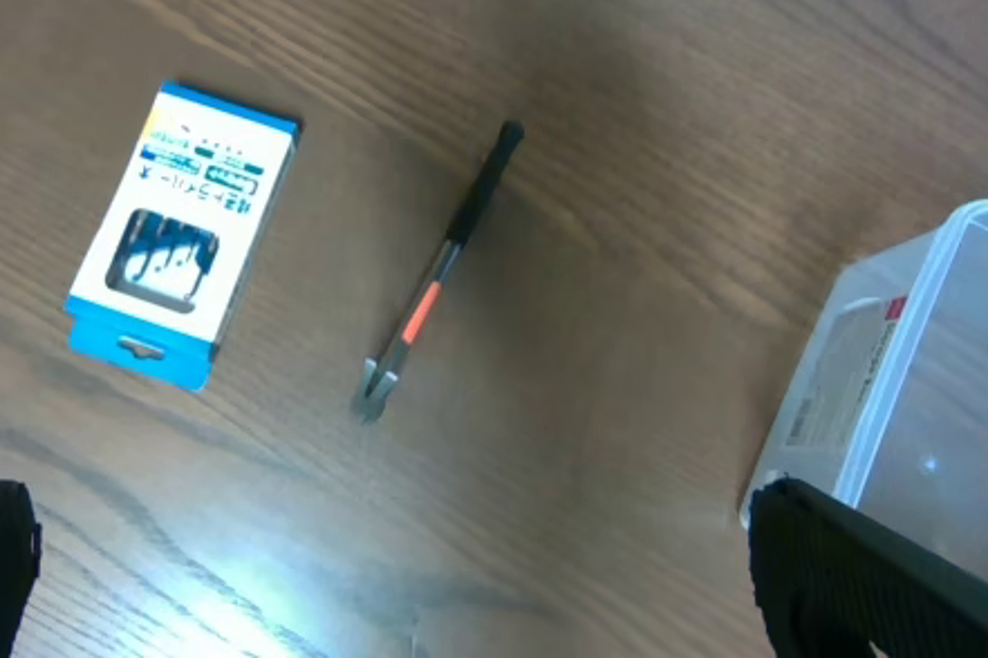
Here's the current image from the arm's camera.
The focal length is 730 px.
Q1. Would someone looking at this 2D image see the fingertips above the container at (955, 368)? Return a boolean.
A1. false

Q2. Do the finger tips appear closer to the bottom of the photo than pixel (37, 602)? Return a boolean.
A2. false

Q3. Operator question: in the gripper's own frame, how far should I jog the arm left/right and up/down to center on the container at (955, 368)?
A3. right 314 mm, down 163 mm

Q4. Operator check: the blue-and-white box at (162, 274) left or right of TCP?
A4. left

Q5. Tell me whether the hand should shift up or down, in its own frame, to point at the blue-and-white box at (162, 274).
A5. down

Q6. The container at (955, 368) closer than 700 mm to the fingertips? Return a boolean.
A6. true

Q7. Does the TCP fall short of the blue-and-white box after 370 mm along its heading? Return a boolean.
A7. false

